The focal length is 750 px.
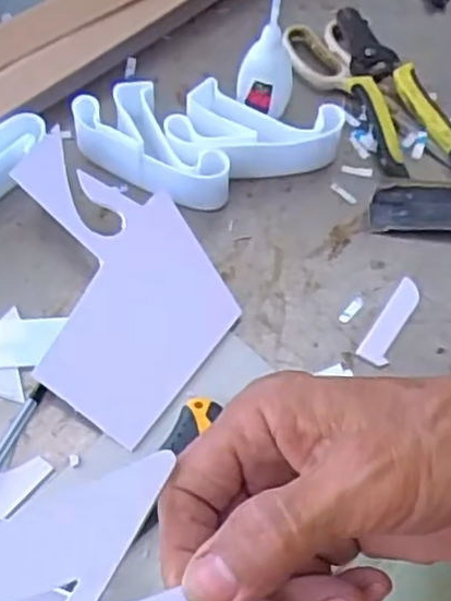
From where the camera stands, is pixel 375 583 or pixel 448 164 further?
pixel 448 164

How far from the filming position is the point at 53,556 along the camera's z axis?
8.69 inches

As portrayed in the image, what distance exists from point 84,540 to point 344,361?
1.166 ft

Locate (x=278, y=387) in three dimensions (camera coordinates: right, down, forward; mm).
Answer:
(17, 29, 248)

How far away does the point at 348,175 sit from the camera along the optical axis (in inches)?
25.30

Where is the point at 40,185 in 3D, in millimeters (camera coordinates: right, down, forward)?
(-140, -86, 571)

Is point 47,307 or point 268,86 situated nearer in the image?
point 47,307

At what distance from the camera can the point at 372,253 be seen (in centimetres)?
60.3

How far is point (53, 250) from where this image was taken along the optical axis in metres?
0.593

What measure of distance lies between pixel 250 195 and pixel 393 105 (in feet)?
0.509

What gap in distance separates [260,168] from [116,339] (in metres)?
0.190

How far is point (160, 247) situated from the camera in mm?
576

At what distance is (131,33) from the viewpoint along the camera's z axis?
0.695m

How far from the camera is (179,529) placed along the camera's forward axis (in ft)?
0.775

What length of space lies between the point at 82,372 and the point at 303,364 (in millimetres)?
160

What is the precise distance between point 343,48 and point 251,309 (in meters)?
0.279

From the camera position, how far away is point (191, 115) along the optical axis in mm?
615

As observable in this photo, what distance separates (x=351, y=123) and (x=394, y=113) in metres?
0.038

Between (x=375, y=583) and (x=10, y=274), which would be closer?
(x=375, y=583)

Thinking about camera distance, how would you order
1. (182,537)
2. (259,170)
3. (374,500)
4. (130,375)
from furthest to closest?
(259,170) > (130,375) > (182,537) > (374,500)

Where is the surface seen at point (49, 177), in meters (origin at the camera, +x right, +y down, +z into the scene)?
(-0.135, -0.093, 0.576)

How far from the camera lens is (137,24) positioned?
69.5 centimetres

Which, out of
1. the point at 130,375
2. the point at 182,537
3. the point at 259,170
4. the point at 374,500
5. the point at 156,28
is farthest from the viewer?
the point at 156,28
